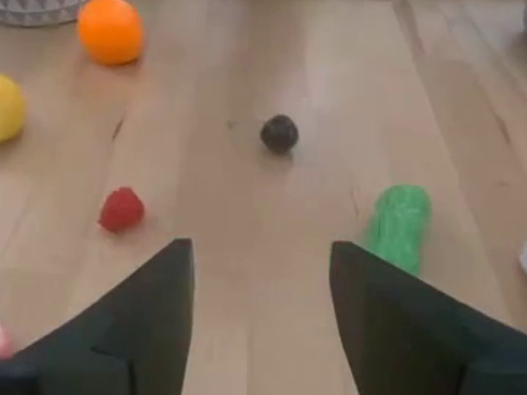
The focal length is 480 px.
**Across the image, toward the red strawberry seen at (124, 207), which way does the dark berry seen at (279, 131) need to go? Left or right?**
Left

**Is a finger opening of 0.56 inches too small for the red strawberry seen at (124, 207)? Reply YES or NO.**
YES

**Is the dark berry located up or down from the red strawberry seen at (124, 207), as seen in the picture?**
Up

